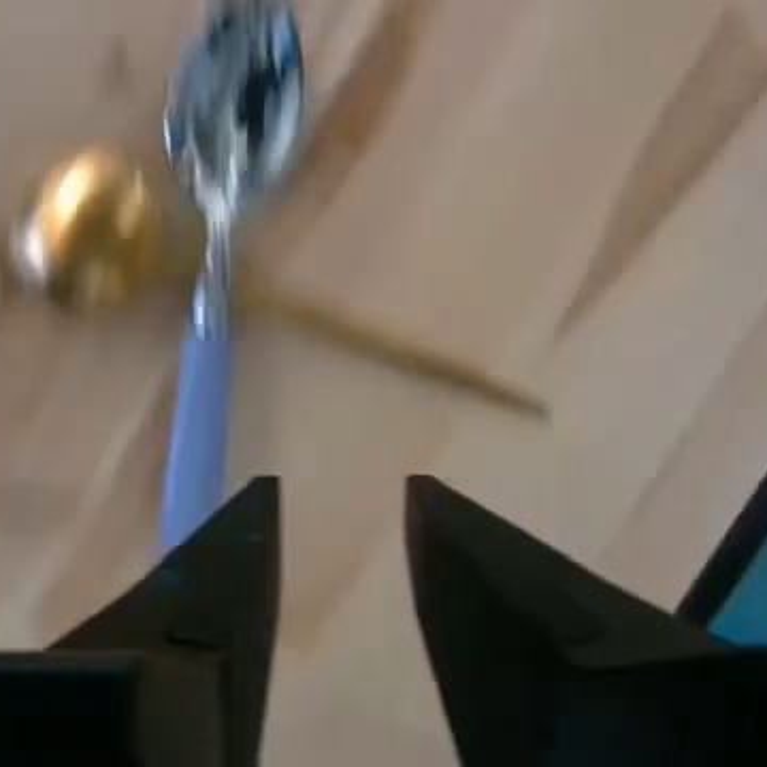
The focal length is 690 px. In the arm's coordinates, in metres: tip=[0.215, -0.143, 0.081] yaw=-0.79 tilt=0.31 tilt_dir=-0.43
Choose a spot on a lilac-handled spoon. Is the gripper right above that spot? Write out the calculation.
Lilac-handled spoon: pixel (207, 320)
Going straight down, the gripper lands at: (232, 387)
Offset right in the image ≈ -0.006 m
Offset up in the image ≈ 0.019 m
Image right, in the arm's axes = (cos(yaw), sin(yaw)) = (cos(-0.79), sin(-0.79)) = (0.704, -0.710)
Image up, in the arm's axes = (-sin(yaw), cos(yaw)) = (0.710, 0.704)
Move = offset right × image right + offset up × image up = -0.006 × (0.704, -0.710) + 0.019 × (0.710, 0.704) = (0.009, 0.018) m
New position = tip + move = (0.215, -0.143) + (0.009, 0.018) = (0.224, -0.125) m
Length of the move = √(0.009² + 0.018²) = 0.02012 m
Lined up (within 0.02 m)? 0.02012 ≥ 0.02, so no
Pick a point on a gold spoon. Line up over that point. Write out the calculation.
Gold spoon: pixel (94, 224)
Going straight down, the gripper lands at: (232, 387)
Offset right in the image ≈ -0.033 m
Offset up in the image ≈ 0.044 m
Image right, in the arm's axes = (cos(yaw), sin(yaw)) = (cos(-0.79), sin(-0.79)) = (0.704, -0.710)
Image up, in the arm's axes = (-sin(yaw), cos(yaw)) = (0.710, 0.704)
Move = offset right × image right + offset up × image up = -0.033 × (0.704, -0.710) + 0.044 × (0.710, 0.704) = (0.008, 0.054) m
New position = tip + move = (0.215, -0.143) + (0.008, 0.054) = (0.223, -0.089) m
Length of the move = √(0.008² + 0.054²) = 0.055 m
Already lined up (within 0.02 m)? 0.055 ≥ 0.02, so no
